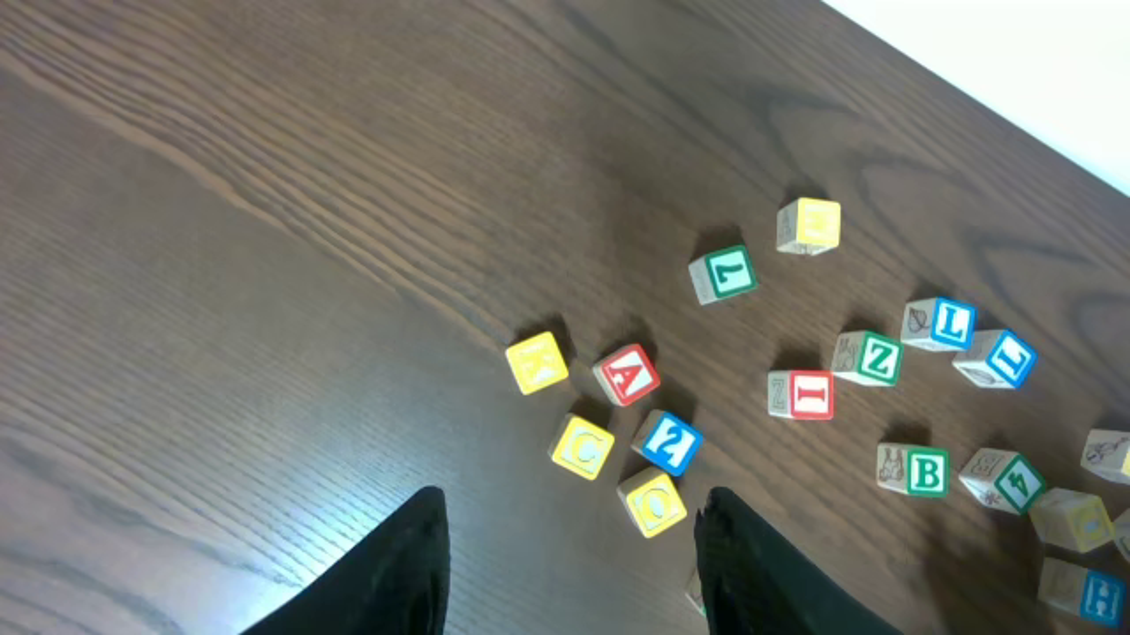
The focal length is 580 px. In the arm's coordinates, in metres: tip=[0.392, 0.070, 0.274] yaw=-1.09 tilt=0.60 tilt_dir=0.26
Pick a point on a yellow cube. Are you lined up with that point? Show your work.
Yellow cube: pixel (535, 360)
Where the gripper would land if lowered vertically: (502, 422)
Gap right in the picture ≈ 0.018 m
Gap up in the picture ≈ 0.039 m
Picture right, in the arm's axes = (cos(yaw), sin(yaw)) = (cos(-1.09), sin(-1.09)) = (0.462, -0.887)
Picture up, in the arm's axes = (-sin(yaw), cos(yaw)) = (0.887, 0.462)
Move = gap right * picture right + gap up * picture up = 0.018 * (0.462, -0.887) + 0.039 * (0.887, 0.462) = (0.043, 0.002) m
Goal = tip + move = (0.392, 0.070) + (0.043, 0.002) = (0.435, 0.072) m
Distance to move = sqrt(0.043^2 + 0.002^2) = 0.043 m
Lined up (within 0.02 m)? 0.043 >= 0.02, so no
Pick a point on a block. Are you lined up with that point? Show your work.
Block: pixel (994, 364)
Where the gripper would land if lowered vertically: (502, 422)
Gap right in the picture ≈ 0.330 m
Gap up in the picture ≈ 0.042 m
Picture right, in the arm's axes = (cos(yaw), sin(yaw)) = (cos(-1.09), sin(-1.09)) = (0.462, -0.887)
Picture up, in the arm's axes = (-sin(yaw), cos(yaw)) = (0.887, 0.462)
Move = gap right * picture right + gap up * picture up = 0.330 * (0.462, -0.887) + 0.042 * (0.887, 0.462) = (0.190, -0.273) m
Goal = tip + move = (0.392, 0.070) + (0.190, -0.273) = (0.582, -0.203) m
Distance to move = sqrt(0.190^2 + (-0.273)^2) = 0.333 m
Lined up (within 0.02 m)? 0.333 >= 0.02, so no
